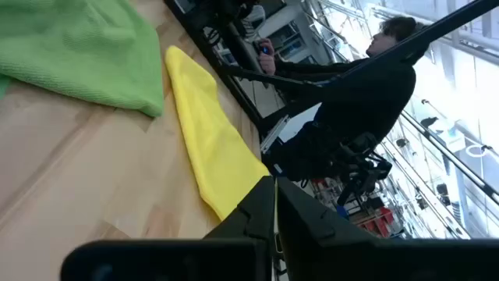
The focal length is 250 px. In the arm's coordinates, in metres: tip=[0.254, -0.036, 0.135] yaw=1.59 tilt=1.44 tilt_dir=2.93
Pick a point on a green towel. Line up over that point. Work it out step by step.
Green towel: at (80, 44)
Going straight down, the gripper lands at: (76, 271)
Error right in the picture ≈ -0.103 m
Error up in the picture ≈ 0.150 m
Picture right, in the arm's axes = (cos(yaw), sin(yaw)) = (cos(1.59), sin(1.59)) = (-0.019, 1.000)
Picture up, in the arm's axes = (-sin(yaw), cos(yaw)) = (-1.000, -0.019)
Move = error right × picture right + error up × picture up = -0.103 × (-0.019, 1.000) + 0.150 × (-1.000, -0.019) = (-0.148, -0.106) m
Target = tip + move = (0.254, -0.036) + (-0.148, -0.106) = (0.106, -0.142) m
Distance to move = √((-0.148)² + (-0.106)²) = 0.182 m
Lined up before moving (within 0.02 m)? 0.182 ≥ 0.02, so no
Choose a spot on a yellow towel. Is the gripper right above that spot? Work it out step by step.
Yellow towel: at (229, 170)
Going straight down, the gripper lands at: (76, 271)
Error right in the picture ≈ 0.121 m
Error up in the picture ≈ 0.202 m
Picture right, in the arm's axes = (cos(yaw), sin(yaw)) = (cos(1.59), sin(1.59)) = (-0.019, 1.000)
Picture up, in the arm's axes = (-sin(yaw), cos(yaw)) = (-1.000, -0.019)
Move = error right × picture right + error up × picture up = 0.121 × (-0.019, 1.000) + 0.202 × (-1.000, -0.019) = (-0.204, 0.117) m
Target = tip + move = (0.254, -0.036) + (-0.204, 0.117) = (0.050, 0.081) m
Distance to move = √((-0.204)² + 0.117²) = 0.235 m
Lined up (within 0.02 m)? 0.235 ≥ 0.02, so no
